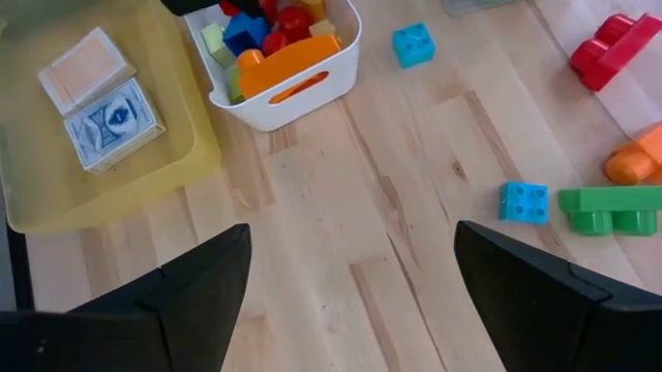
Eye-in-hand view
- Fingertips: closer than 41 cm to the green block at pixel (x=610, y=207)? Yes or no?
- Yes.
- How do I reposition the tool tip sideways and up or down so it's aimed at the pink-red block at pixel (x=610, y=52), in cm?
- Right: 22.9 cm, up: 6.1 cm.
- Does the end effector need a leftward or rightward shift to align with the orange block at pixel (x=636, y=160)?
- Right.
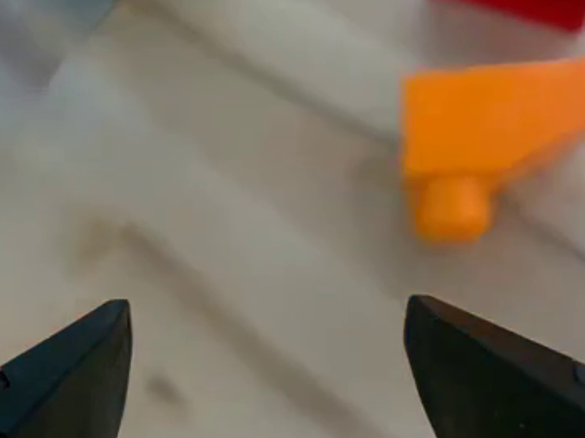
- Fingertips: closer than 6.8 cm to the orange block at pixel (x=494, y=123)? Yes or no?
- No.
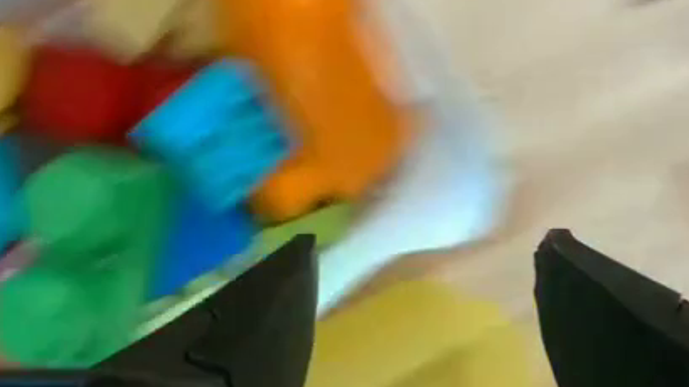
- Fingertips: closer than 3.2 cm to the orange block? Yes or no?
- No.
